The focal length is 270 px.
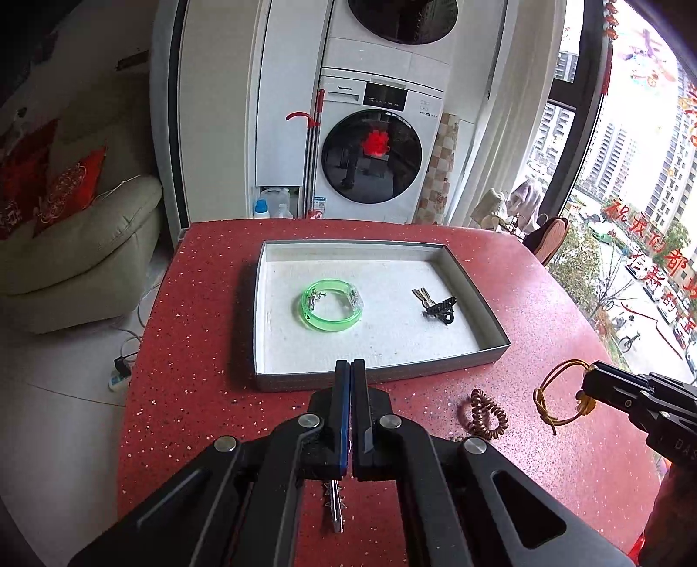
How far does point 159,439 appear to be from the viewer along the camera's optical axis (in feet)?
0.605

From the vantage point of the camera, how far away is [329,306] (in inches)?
13.21

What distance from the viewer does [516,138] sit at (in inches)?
35.39

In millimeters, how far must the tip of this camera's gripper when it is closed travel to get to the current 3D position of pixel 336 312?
202

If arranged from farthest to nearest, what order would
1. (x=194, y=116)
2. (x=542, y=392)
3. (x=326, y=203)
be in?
(x=326, y=203) → (x=194, y=116) → (x=542, y=392)

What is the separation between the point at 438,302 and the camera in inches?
14.59

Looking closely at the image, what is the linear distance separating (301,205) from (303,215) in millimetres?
52

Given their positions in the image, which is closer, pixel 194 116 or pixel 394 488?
pixel 394 488

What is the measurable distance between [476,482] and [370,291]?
1.058 feet

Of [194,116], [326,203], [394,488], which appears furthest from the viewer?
[326,203]

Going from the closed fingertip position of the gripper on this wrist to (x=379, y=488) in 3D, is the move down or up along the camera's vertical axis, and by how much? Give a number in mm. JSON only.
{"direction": "down", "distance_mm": 132}

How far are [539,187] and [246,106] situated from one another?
1.125 m

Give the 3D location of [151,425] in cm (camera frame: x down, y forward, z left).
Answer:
(12.7, 19.1, 20.0)

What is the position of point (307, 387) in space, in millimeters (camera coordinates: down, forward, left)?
(86, 249, 43)

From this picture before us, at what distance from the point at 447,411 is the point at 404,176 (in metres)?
1.269

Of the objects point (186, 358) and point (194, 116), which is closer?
point (186, 358)

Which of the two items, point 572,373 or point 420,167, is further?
point 420,167

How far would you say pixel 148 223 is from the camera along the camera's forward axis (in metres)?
0.740

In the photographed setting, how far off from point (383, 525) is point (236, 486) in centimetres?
18.9

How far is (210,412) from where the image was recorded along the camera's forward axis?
0.219 m

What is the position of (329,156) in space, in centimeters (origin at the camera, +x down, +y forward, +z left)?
(-66.0, 112.9, 10.0)

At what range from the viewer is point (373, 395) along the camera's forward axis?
9.5cm

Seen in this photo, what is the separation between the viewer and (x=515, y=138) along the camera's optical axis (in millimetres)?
901

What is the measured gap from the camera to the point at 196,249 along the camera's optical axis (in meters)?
0.390

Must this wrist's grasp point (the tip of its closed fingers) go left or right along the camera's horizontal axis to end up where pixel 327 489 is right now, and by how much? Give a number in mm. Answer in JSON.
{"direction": "left", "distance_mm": 20}

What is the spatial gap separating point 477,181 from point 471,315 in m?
1.141

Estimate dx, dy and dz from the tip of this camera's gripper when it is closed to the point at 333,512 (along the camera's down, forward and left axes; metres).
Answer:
(0.141, 0.039, 0.015)
